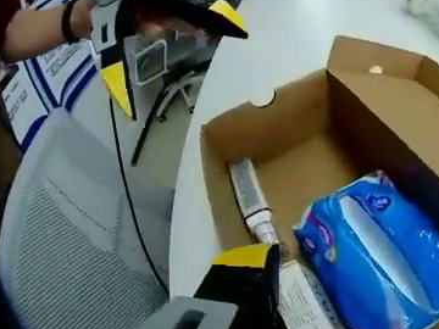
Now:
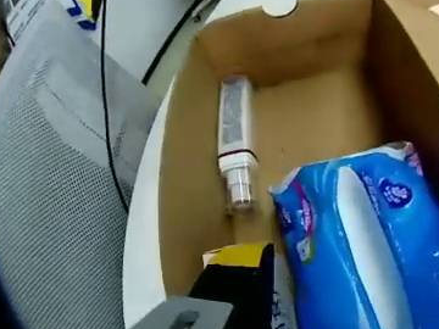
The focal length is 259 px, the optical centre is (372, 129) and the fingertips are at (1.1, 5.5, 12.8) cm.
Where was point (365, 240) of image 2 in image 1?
[369, 235]
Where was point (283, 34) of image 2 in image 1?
[270, 117]
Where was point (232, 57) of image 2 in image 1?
[234, 144]
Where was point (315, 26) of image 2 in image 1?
[291, 106]
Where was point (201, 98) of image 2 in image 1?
[220, 179]
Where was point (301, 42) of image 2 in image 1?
[284, 120]
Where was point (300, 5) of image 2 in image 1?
[278, 94]
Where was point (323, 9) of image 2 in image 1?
[295, 93]
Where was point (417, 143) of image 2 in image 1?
[385, 169]
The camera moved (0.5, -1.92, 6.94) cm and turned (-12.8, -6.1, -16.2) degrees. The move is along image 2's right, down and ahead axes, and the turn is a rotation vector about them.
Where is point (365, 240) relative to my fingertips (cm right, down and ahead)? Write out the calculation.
In image 1: (369, 235)
Lens distortion: small
Corrected for the turn = (369, 235) rotated by (12.8, 6.1, 16.2) degrees = (376, 172)
Shift in y = 172 - 240 = -68 px
Pixels from centre = 172 - 129 = 43 px
Depth = (focal length * move down - pixels from centre * move ahead) / shift = (259 * (-1.92) - 43 * 6.94) / (-68) = (-497.28 - 298.42) / (-68) = -795.7 / (-68) = 11.7 cm
Right of the camera ~ -0.3 cm
Down from the camera ~ 5.4 cm
From the fingertips = (right, down, depth) - fingertips = (-0.3, 5.4, 11.7) - (1.1, 5.5, 12.8) = (-1.4, -0.1, -1.1) cm
Between the fingers? yes
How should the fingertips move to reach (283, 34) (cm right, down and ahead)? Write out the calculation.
In image 1: (270, 117)
Lens distortion: large, but it has little effect on this depth
Corrected for the turn = (270, 117) rotated by (12.8, 6.1, 16.2) degrees = (312, 35)
Shift in x = 312 - 283 = 29 px
Pixels from centre = 312 - 372 = -60 px
Depth = (focal length * move right - pixels from centre * move ahead) / shift = (259 * 0.5 - (-60) * 6.94) / 29 = (129.5 - (-416.4)) / 29 = 545.9 / 29 = 18.8 cm
Right of the camera ~ -7.1 cm
Down from the camera ~ -7.6 cm
From the fingertips = (right, down, depth) - fingertips = (-7.1, -7.6, 18.8) - (1.1, 5.5, 12.8) = (-8.2, -13.1, 6.0) cm
Between the fingers? no
